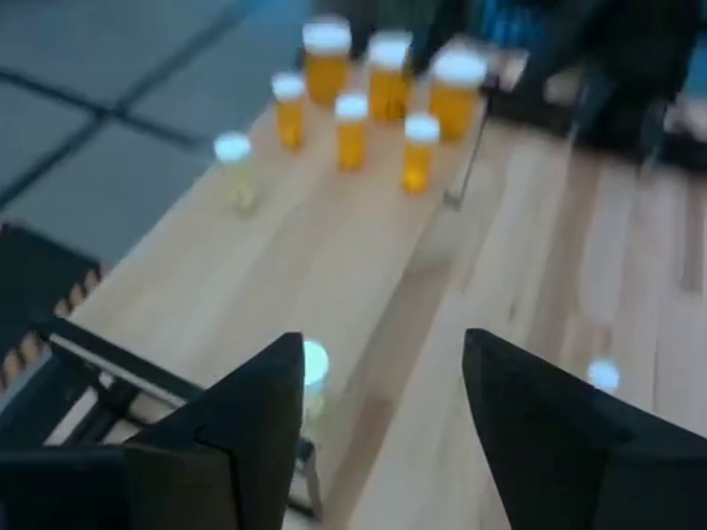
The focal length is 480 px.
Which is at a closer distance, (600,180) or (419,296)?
(419,296)

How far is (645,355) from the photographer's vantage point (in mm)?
492

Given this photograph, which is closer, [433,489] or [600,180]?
[433,489]

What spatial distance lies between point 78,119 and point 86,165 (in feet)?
1.072

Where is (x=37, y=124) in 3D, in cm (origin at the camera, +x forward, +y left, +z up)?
(203.2, 138.3, 61.6)

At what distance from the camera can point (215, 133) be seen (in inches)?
79.92

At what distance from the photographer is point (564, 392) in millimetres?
74

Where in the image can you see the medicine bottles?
(373, 89)

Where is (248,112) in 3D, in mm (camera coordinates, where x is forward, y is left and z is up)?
(2125, 472, 682)

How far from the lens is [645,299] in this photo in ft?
1.755

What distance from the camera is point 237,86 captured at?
2.251m

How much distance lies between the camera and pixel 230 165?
1.150ft

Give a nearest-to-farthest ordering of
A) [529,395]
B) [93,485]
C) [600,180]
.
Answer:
[93,485], [529,395], [600,180]

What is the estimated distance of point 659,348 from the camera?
0.497 m

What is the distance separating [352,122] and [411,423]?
27.1cm

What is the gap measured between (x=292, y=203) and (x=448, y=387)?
23.0 centimetres

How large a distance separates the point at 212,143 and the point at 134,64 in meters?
0.792

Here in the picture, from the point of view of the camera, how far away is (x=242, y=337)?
0.320 metres
